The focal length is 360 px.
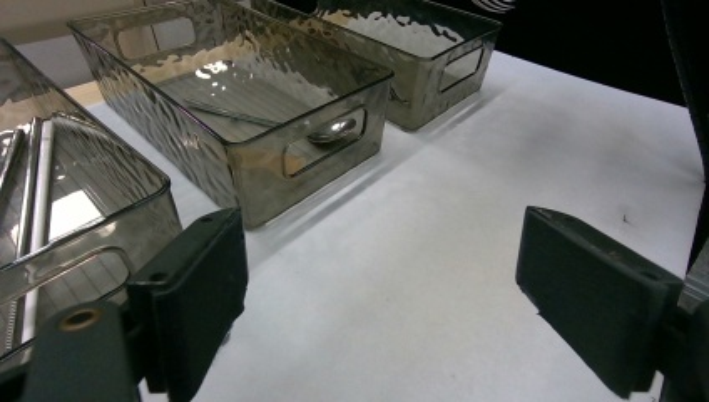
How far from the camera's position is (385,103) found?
29.9 cm

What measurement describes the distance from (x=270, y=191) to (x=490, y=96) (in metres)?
0.315

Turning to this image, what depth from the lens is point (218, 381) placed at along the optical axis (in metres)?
0.186

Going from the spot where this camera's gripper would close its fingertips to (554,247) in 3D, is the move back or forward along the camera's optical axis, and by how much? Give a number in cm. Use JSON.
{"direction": "back", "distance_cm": 3.2}

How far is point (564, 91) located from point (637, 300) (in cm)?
48.4

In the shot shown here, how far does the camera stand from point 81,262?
161mm

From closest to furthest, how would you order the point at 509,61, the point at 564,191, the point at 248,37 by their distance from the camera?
the point at 564,191 < the point at 248,37 < the point at 509,61

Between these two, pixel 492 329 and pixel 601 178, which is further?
pixel 601 178

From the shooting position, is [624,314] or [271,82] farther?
[271,82]

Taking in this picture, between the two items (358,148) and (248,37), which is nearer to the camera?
(358,148)

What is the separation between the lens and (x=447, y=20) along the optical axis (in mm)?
429

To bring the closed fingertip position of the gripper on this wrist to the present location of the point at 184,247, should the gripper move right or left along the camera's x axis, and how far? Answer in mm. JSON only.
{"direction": "left", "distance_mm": 45}

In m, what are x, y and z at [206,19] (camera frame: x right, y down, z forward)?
(-0.167, -0.206, 0.408)

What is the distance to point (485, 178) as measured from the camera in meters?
0.322

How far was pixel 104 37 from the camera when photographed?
0.347 meters

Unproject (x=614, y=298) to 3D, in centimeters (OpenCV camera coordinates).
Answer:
(4.8, 1.8, 6.7)

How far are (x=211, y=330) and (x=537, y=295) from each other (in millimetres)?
76

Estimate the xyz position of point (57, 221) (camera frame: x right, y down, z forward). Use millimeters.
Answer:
(-209, 14, 253)

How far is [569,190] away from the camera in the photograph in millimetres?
318

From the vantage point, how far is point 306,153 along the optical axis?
32.4 cm

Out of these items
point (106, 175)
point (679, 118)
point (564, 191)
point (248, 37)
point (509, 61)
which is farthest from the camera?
point (509, 61)

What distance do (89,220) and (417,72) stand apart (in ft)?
0.929

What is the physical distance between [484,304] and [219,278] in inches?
7.59

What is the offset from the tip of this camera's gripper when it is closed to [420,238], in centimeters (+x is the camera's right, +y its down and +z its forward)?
(3.9, 2.0, 15.3)

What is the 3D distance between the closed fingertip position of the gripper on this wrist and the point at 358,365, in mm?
117

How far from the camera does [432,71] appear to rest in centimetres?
32.8

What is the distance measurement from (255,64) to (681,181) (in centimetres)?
45.1
